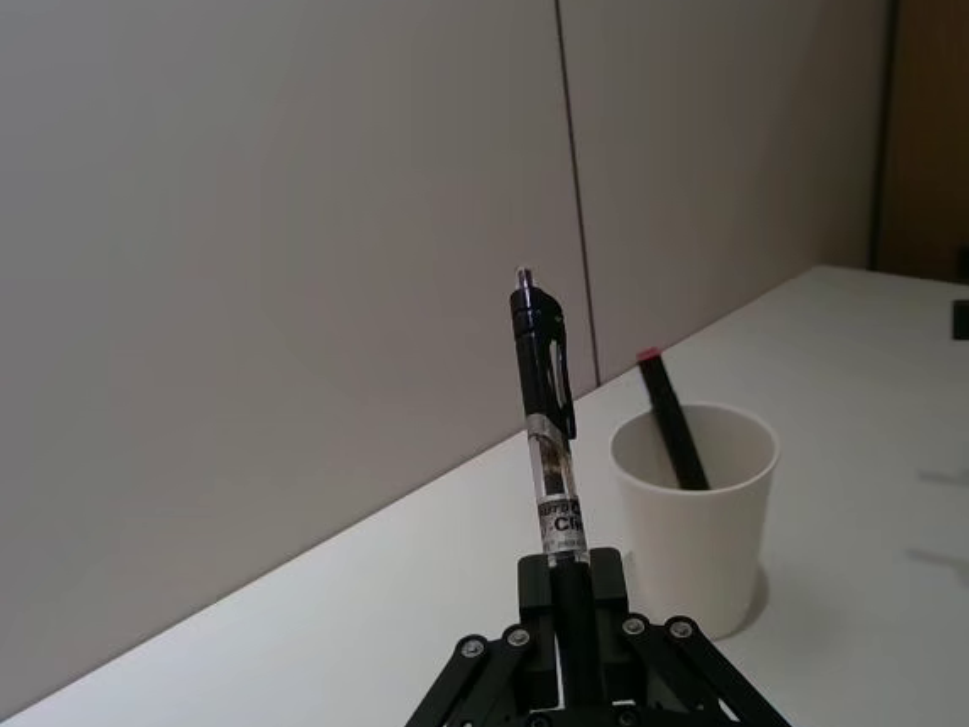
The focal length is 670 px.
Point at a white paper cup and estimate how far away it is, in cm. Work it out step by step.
Pixel: (697, 538)
Endpoints: (625, 504), (763, 529)
Apparent span = √((763 - 625)² + (529 - 504)²) = 140 px
Physical span ≈ 7.3 cm
Distance from the camera = focal length · physical span / apparent span = 670 · 7.3 / 140 = 34.9 cm
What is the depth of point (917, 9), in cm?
80.3
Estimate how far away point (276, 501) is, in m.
0.460
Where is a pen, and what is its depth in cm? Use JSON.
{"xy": [535, 310], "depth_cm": 19.9}
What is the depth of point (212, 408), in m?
0.415
